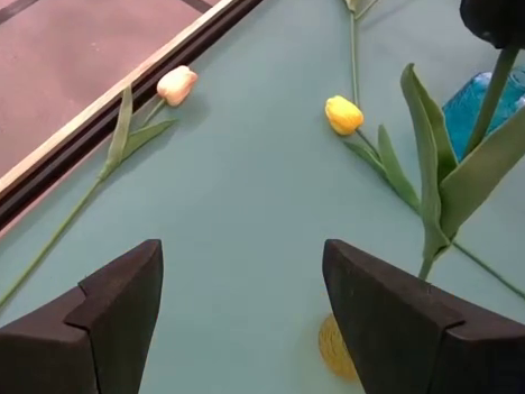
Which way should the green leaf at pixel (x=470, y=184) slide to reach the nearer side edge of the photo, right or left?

Right.

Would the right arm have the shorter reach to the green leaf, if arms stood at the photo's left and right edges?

Yes.

